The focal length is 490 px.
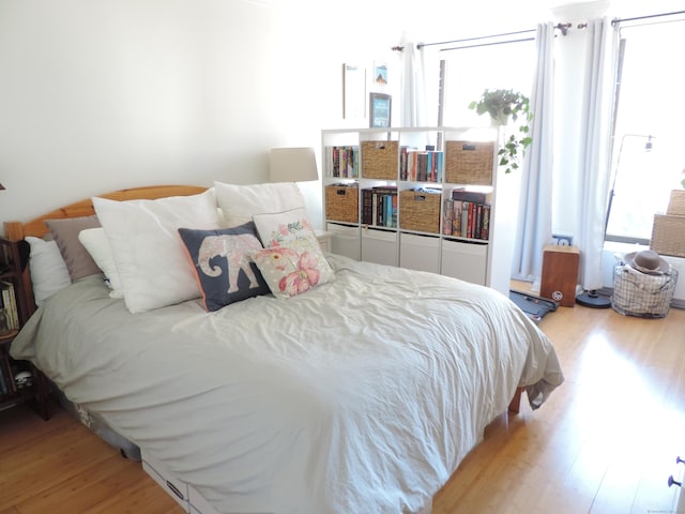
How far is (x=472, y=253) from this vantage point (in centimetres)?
314

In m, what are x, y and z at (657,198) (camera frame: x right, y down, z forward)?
(2.56, -0.47, 3.96)

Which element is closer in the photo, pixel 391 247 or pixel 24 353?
pixel 24 353

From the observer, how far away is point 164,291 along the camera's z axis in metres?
2.01

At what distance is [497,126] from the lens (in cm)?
294

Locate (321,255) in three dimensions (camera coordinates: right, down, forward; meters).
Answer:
(-0.10, -0.01, 2.39)

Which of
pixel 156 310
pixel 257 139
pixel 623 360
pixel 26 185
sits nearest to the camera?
pixel 156 310

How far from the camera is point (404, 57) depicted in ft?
15.2

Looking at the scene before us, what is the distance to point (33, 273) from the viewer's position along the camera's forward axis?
2242 millimetres

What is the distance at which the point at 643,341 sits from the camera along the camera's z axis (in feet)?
10.5

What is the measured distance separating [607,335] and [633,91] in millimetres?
1994

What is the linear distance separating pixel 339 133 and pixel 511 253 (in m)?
1.50

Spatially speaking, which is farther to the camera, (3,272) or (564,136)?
(564,136)

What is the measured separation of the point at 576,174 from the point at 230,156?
9.08 feet

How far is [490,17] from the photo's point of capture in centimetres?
412

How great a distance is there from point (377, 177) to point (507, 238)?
3.21 feet

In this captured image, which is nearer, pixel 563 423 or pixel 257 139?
pixel 563 423

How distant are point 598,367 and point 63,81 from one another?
10.7ft

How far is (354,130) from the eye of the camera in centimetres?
343

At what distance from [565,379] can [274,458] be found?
2.01 metres

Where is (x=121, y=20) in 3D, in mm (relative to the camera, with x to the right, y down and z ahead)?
(-1184, -1265, 2617)

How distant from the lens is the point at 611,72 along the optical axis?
12.1ft

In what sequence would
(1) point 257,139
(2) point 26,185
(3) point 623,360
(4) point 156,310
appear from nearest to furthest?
1. (4) point 156,310
2. (2) point 26,185
3. (3) point 623,360
4. (1) point 257,139
